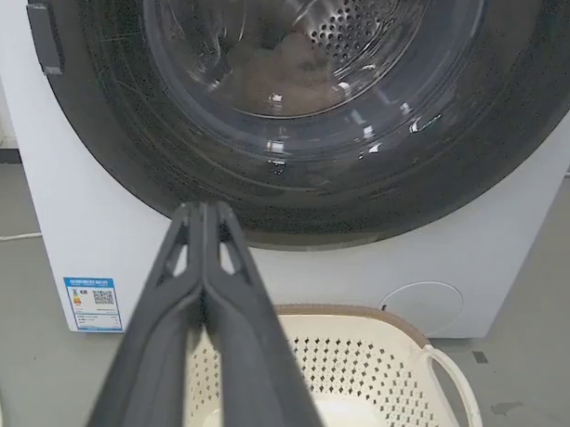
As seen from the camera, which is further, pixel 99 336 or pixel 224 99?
pixel 99 336

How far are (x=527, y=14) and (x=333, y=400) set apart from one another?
49.8 cm

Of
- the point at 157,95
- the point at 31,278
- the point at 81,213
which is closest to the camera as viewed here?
the point at 157,95

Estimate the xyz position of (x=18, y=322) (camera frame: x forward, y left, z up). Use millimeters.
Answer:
(689, 431, -180)

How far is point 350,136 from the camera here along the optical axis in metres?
0.51

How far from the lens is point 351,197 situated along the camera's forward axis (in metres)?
0.49

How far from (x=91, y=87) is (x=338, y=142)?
26.6 centimetres

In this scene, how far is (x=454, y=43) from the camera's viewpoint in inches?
17.70

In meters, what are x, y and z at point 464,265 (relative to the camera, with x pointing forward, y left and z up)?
(0.625, -0.226, -0.066)

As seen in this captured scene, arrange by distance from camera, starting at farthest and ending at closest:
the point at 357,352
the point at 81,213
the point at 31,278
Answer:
the point at 31,278 → the point at 357,352 → the point at 81,213

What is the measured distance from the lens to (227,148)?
0.49m

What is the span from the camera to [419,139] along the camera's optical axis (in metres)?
0.47

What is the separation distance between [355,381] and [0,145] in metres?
0.98

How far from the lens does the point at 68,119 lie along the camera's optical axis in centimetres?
42.1

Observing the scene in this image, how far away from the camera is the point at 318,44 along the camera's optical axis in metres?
0.47

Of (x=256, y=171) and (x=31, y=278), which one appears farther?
(x=31, y=278)

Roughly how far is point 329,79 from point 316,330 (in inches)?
12.03

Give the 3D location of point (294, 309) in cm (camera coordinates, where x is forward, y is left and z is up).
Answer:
(56.4, -1.0, -11.6)

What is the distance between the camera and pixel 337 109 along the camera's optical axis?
20.25 inches

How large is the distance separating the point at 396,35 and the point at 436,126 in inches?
3.93

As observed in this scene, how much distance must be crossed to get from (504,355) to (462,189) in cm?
37.6

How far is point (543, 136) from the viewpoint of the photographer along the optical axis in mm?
459
